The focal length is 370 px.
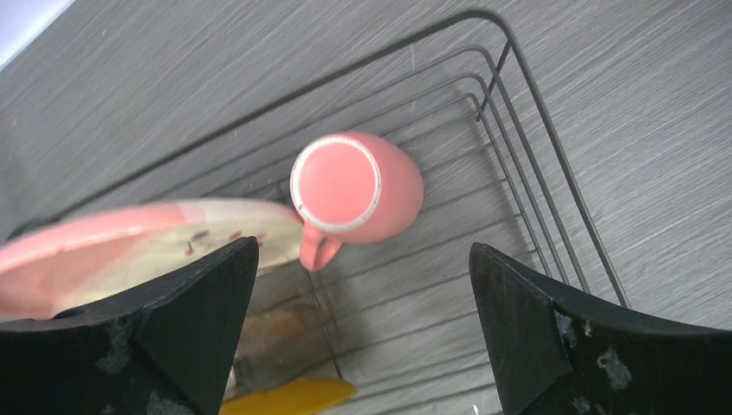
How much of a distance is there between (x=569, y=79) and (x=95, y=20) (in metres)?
0.52

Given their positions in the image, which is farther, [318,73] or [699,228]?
[318,73]

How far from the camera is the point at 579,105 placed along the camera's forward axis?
0.30m

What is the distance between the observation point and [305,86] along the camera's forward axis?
35.0 cm

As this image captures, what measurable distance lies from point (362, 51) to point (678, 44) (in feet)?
0.84

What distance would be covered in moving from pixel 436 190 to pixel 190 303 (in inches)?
10.35

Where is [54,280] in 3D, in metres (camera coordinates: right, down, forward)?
(-0.194, 0.044, 0.229)

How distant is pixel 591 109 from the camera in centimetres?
30.2

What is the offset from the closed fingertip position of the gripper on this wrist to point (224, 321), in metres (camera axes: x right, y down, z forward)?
(-0.043, 0.019, -0.030)

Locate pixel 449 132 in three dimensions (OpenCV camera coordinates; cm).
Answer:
(7.2, -6.7, 33.1)

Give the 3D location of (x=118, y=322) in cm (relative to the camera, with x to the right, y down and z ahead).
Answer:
(-4.7, 2.1, 6.9)

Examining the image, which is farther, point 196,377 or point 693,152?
point 693,152

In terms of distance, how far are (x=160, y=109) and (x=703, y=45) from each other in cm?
50.3

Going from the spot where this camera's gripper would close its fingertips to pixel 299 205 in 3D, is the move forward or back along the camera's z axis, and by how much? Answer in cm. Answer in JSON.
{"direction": "forward", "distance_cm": 7.7}

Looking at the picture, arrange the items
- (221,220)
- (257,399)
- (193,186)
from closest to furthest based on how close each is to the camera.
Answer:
(221,220), (257,399), (193,186)

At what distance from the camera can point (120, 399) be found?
0.07 meters

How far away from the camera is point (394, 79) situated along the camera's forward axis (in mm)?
344

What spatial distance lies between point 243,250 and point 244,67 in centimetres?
30.8

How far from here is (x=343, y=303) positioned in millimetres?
350

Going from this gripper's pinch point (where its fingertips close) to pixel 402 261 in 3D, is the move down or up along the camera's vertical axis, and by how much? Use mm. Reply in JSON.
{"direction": "down", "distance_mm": 31}

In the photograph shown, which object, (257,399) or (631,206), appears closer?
(257,399)

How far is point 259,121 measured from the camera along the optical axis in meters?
0.38

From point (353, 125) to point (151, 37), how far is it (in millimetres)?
265

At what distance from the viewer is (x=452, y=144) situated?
13.00 inches

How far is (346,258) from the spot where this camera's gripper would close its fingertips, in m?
0.20

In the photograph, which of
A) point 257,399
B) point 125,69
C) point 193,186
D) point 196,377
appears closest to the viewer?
point 196,377

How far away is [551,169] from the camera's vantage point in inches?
12.16
